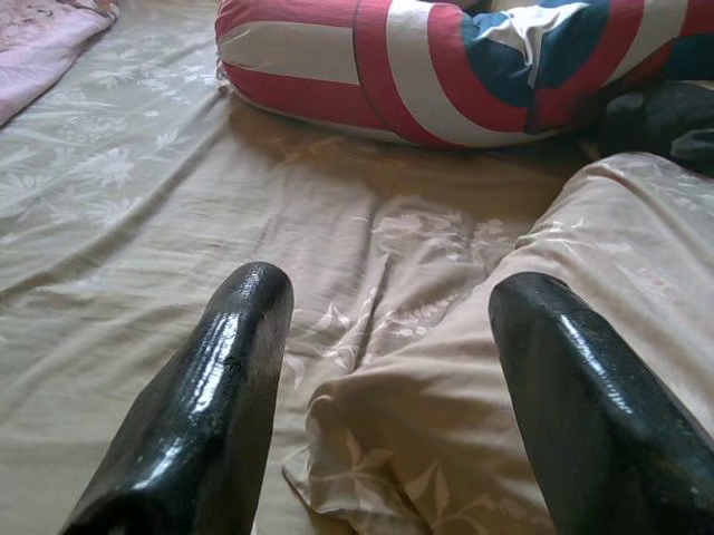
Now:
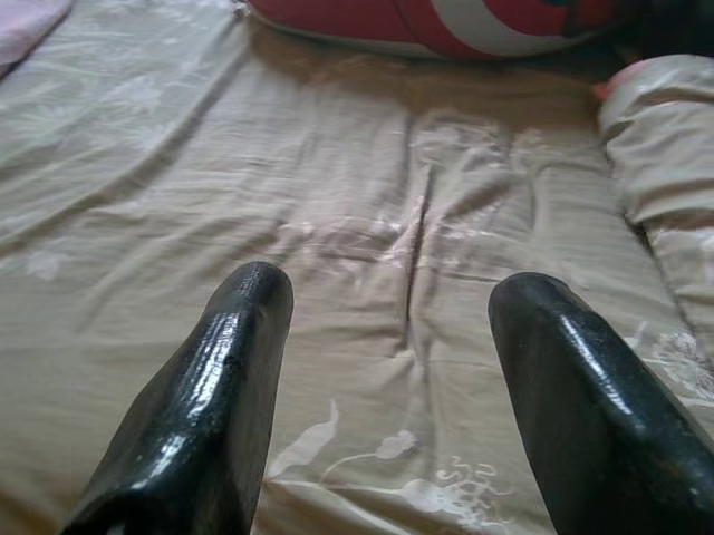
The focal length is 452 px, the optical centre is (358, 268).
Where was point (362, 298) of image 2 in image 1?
[299, 397]
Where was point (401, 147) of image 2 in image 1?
[361, 234]
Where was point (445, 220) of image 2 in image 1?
[395, 315]
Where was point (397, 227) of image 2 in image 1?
[345, 322]
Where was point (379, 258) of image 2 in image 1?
[324, 354]
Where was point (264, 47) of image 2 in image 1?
[243, 124]
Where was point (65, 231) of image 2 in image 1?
[6, 310]
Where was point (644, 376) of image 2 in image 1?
on the gripper
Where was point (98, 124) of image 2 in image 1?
[64, 196]
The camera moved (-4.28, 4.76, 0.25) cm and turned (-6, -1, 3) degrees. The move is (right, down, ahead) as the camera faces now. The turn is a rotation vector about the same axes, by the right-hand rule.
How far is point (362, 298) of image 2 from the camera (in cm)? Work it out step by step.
In image 1: (299, 397)
Lens distortion: small
With the camera's turn undone = (299, 397) rotated by (6, 1, -3) degrees = (314, 350)
Disparity in y = 350 - 298 = 52 px
Pixels from centre = 350 - 268 = 82 px
Depth = (focal length * move down - pixels from centre * move ahead) / disparity = (452 * 4.76 - 82 * 0.25) / 52 = (2151.52 - 20.5) / 52 = 2131.02 / 52 = 41.0 cm
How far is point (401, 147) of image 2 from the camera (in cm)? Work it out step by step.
In image 1: (361, 234)
Lens distortion: small
With the camera's turn undone = (361, 234) rotated by (6, 1, -3) degrees = (366, 186)
Disparity in y = 186 - 147 = 39 px
Pixels from centre = 186 - 268 = -82 px
Depth = (focal length * move down - pixels from centre * move ahead) / disparity = (452 * 4.76 - (-82) * 0.25) / 39 = (2151.52 - (-20.5)) / 39 = 2172.02 / 39 = 55.7 cm
